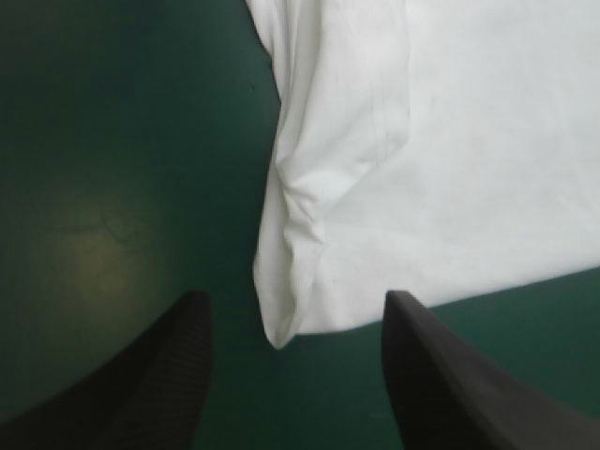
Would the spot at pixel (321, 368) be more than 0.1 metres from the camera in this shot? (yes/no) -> yes
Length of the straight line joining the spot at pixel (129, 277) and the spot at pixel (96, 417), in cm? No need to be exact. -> about 17 centimetres
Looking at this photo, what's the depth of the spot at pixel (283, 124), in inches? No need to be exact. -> about 8 inches
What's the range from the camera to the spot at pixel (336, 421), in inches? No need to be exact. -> about 9 inches
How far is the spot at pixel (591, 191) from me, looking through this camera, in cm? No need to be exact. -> about 23 centimetres
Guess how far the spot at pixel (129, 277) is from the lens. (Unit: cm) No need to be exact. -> about 22 centimetres
